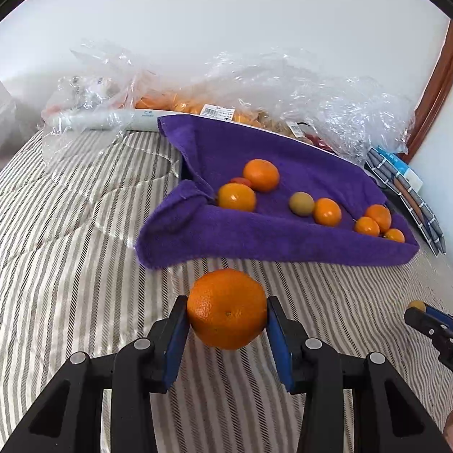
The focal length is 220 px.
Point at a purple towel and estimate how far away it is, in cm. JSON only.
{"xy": [187, 227], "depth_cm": 14.7}
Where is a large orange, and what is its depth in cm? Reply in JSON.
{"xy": [227, 303], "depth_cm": 10.1}
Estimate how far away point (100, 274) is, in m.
0.134
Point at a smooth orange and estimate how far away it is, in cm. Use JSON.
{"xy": [261, 173], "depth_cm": 22.5}
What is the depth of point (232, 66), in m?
0.327
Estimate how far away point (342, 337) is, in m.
0.154
